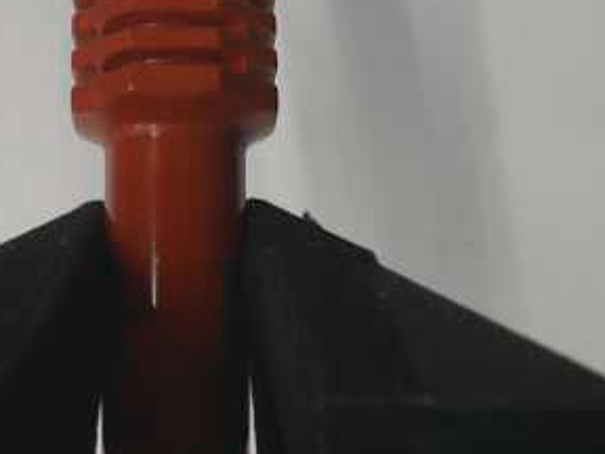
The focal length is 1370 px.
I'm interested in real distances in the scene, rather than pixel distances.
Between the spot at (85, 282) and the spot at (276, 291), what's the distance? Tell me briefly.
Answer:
Looks like 0.8 inches.
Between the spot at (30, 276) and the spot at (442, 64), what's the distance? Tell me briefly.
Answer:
Looks like 4.8 inches.
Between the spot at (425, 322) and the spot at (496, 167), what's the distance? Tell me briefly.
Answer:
Looks like 5.1 inches.
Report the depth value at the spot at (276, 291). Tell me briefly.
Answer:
About 4.7 inches.
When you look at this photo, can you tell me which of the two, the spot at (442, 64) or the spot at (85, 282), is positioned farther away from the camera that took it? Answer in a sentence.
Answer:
The spot at (442, 64), it's more distant.
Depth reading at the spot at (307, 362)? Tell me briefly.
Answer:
3.7 inches.
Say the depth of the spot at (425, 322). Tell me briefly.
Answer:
Looks like 4.0 inches.
